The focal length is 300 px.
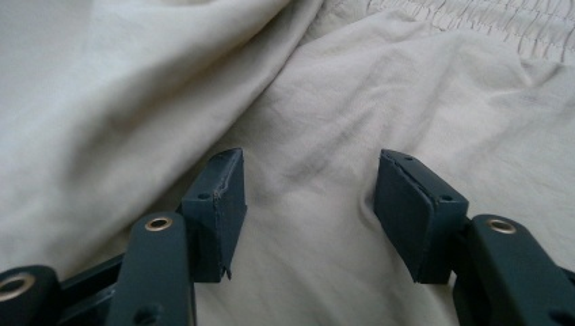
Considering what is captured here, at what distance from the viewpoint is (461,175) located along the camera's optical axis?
0.335ft

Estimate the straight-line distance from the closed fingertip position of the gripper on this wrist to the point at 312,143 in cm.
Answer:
1.4

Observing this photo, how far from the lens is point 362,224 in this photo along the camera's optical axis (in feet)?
0.33

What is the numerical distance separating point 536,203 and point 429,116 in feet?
0.15

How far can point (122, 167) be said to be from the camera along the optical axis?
9.6 centimetres

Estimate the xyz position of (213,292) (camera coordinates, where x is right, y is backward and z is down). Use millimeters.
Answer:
(-24, -96, 43)

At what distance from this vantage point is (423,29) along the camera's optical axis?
0.501ft

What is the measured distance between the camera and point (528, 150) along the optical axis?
0.11m

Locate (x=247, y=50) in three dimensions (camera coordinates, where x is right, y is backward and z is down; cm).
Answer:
(-1.8, -13.7, -5.2)

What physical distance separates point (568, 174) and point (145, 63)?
0.15 m

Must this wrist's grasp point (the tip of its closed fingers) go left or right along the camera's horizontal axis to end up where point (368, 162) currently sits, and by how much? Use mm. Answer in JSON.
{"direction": "right", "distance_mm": 21}

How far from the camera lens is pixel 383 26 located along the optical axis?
0.15 meters

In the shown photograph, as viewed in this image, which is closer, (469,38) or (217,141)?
(217,141)

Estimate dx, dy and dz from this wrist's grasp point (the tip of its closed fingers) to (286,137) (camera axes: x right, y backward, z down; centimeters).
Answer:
(-0.9, -0.5, -1.6)

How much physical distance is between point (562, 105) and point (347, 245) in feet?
0.34

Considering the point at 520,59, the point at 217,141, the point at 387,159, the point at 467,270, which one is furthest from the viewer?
the point at 520,59

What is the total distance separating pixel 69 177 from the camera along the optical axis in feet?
0.30

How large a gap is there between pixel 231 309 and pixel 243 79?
0.290ft

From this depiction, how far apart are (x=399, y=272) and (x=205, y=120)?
0.09m

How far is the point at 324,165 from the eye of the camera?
0.11 metres

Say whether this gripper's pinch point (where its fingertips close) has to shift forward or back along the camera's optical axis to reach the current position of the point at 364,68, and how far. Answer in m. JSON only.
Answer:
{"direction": "forward", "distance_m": 0.021}

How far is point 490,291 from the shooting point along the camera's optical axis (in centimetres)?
5.4

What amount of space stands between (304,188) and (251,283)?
3.7 cm

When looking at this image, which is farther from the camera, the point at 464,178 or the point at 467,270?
the point at 464,178

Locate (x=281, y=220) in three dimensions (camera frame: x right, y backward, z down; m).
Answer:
(-0.002, -0.102, 0.020)

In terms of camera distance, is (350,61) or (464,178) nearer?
(464,178)

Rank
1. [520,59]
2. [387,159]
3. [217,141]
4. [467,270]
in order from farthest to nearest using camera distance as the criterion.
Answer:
[520,59] > [217,141] > [387,159] > [467,270]
